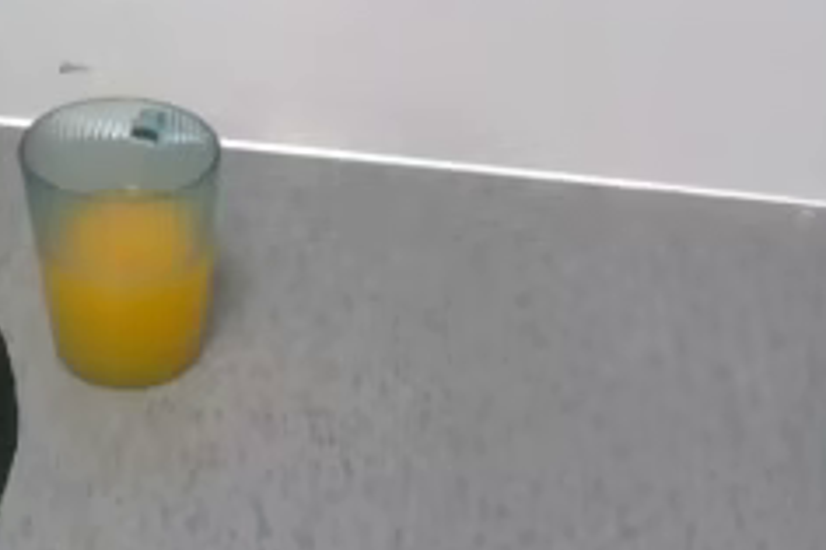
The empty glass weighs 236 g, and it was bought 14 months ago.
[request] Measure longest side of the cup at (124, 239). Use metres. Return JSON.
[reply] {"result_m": 0.131}
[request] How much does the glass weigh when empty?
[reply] The glass weighs 236 g when empty.
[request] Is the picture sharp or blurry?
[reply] Somewhat blurry
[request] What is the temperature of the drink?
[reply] The photo can't show the temperature of the drink, so I can't tell.
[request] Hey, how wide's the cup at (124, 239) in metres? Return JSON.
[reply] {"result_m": 0.074}
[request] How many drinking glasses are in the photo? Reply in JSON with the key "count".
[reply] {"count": 1}
